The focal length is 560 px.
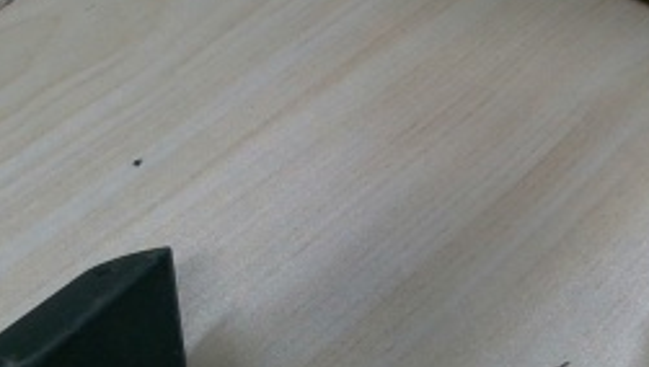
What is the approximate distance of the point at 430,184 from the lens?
11.3 centimetres

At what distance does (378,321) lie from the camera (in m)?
0.099

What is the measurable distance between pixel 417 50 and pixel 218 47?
0.047 metres

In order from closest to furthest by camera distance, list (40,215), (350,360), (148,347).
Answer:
(148,347) → (350,360) → (40,215)

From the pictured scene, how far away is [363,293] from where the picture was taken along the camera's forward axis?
0.103 metres

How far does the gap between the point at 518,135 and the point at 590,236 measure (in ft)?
0.088

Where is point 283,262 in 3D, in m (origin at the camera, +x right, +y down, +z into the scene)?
(-0.008, 0.015, 0.108)

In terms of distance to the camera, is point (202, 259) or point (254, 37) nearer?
point (202, 259)

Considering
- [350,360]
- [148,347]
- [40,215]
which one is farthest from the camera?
[40,215]

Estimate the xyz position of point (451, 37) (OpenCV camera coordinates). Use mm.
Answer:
(30, -34, 133)

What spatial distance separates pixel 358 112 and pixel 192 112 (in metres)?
0.036

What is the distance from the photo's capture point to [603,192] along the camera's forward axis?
10.7 cm

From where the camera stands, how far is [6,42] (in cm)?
14.7

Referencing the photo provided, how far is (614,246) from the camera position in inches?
3.96

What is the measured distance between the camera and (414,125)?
121 mm

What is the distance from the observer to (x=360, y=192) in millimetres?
114

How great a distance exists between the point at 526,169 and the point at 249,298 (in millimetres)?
61

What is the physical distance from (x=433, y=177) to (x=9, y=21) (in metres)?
0.111

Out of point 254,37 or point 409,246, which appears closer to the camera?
point 409,246

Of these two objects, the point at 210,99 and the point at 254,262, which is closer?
the point at 254,262

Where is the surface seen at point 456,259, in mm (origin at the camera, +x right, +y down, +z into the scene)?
(25, 14, 104)

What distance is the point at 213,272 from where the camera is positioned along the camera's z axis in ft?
0.357

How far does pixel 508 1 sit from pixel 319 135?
59mm
